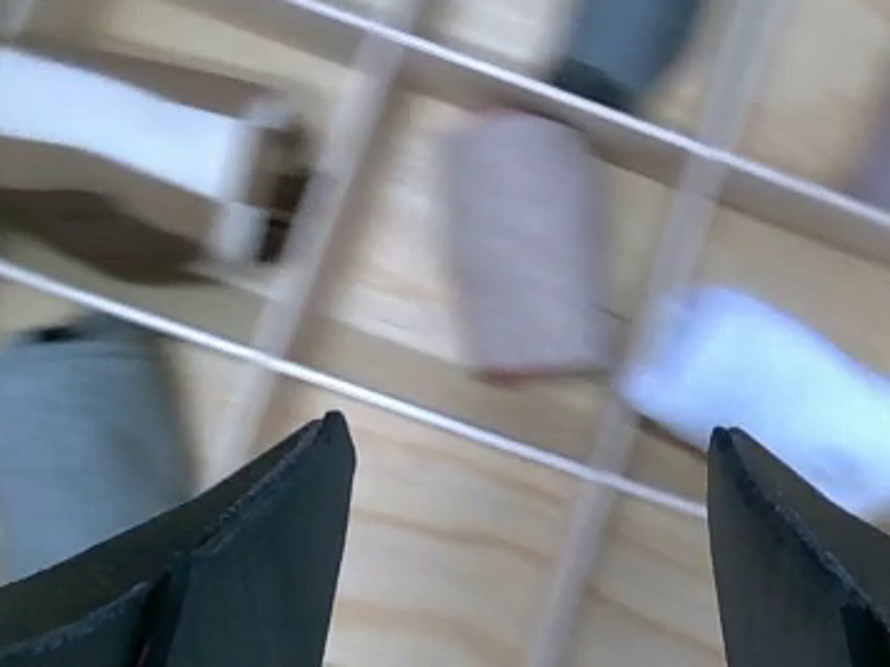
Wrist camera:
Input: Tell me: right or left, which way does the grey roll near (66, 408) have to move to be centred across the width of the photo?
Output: right
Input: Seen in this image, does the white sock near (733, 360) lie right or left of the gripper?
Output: right
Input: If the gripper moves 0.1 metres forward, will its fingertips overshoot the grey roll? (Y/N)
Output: Y
